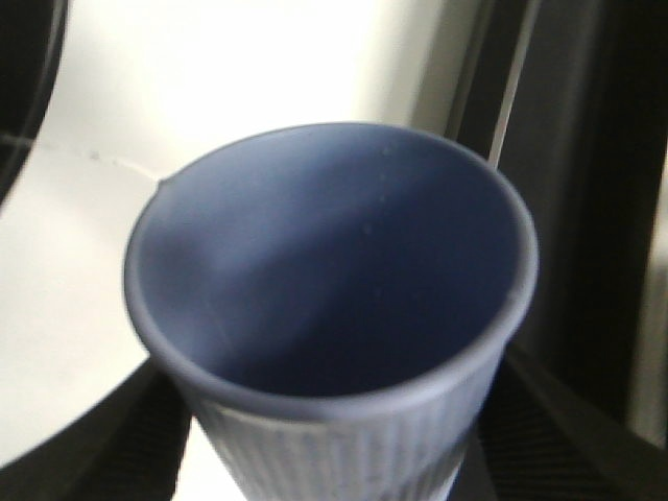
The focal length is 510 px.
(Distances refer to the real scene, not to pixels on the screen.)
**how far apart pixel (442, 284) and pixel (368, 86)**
25.5 centimetres

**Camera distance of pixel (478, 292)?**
13.4 centimetres

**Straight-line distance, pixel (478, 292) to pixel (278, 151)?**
7.2 centimetres

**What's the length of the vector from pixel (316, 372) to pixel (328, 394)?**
1.0 centimetres

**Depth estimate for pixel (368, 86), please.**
37.3 centimetres

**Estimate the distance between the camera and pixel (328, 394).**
18.6 centimetres

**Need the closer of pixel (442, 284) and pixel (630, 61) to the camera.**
Pixel (442, 284)

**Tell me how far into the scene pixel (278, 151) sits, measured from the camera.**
15.7 centimetres

